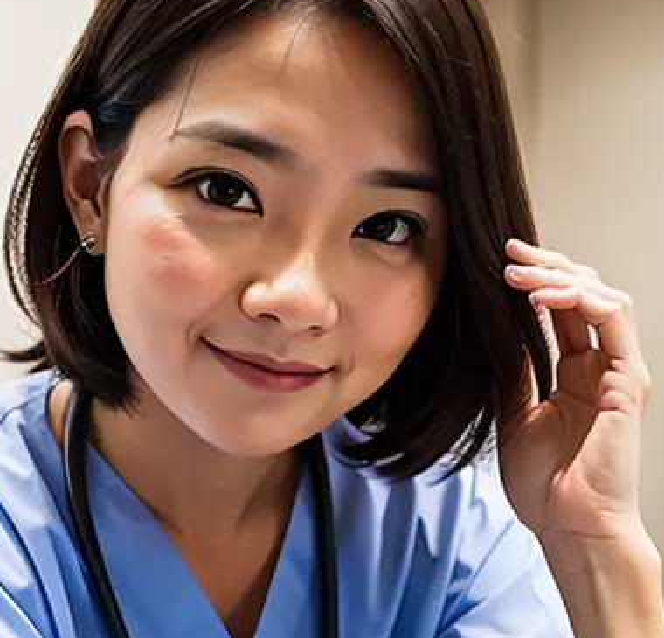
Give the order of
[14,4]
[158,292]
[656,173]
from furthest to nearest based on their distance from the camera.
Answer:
[656,173] > [14,4] > [158,292]

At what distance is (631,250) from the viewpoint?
3.07m

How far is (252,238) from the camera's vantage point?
2.34 ft

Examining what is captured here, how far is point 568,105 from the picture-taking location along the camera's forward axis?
3.17m

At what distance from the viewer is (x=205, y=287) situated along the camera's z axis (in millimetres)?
708

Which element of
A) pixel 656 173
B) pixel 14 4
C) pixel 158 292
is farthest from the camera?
pixel 656 173

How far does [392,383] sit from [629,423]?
0.68ft

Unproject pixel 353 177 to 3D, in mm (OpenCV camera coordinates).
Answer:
(14, -92, 712)

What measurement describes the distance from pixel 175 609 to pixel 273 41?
0.44m

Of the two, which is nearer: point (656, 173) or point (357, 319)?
point (357, 319)

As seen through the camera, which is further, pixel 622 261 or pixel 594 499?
pixel 622 261

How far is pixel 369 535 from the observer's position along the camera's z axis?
951mm

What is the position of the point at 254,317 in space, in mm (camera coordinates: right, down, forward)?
(-50, -1, 707)

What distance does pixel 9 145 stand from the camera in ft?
5.53

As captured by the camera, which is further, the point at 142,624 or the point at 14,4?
the point at 14,4

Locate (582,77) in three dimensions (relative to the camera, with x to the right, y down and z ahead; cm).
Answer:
(72, -69, 314)

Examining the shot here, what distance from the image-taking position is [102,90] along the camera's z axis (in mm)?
787

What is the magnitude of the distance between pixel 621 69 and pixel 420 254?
2518mm

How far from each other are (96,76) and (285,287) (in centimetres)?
23

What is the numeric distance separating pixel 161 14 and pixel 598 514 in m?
0.52

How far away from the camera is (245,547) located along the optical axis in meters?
0.94

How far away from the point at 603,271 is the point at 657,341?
0.25 metres

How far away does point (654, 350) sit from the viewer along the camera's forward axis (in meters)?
3.03
